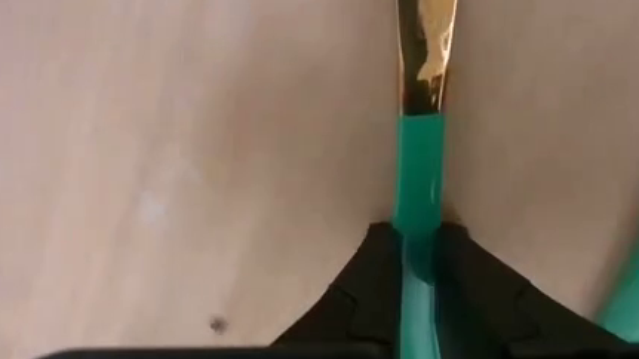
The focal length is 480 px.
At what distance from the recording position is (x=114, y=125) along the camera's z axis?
0.360 feet

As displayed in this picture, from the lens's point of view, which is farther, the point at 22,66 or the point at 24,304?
the point at 24,304

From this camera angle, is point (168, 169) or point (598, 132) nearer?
point (598, 132)

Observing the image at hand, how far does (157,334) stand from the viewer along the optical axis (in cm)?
13.1

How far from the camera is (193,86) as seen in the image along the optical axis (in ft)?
0.337

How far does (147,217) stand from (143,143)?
0.018 metres

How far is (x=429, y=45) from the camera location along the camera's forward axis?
0.285ft

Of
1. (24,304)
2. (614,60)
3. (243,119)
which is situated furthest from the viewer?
(24,304)

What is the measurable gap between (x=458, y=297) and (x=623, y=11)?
0.058 meters

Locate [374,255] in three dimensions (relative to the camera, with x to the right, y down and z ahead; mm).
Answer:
(10, 14, 88)

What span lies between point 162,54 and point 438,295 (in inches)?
2.91

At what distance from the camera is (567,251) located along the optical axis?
9.7cm

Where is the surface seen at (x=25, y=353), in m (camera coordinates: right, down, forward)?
(-0.080, 0.048, 0.142)

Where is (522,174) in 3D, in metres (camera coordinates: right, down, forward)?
(0.041, -0.001, 0.093)

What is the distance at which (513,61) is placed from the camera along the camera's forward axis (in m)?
0.085

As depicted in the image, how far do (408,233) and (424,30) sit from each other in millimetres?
41

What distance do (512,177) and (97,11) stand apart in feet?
0.295

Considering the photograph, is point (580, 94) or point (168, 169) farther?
point (168, 169)

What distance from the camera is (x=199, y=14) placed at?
0.097m

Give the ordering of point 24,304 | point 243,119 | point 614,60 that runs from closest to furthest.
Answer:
point 614,60, point 243,119, point 24,304

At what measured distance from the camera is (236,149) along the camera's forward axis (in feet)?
0.350

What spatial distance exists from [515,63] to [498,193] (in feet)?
0.087

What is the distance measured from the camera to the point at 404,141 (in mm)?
93
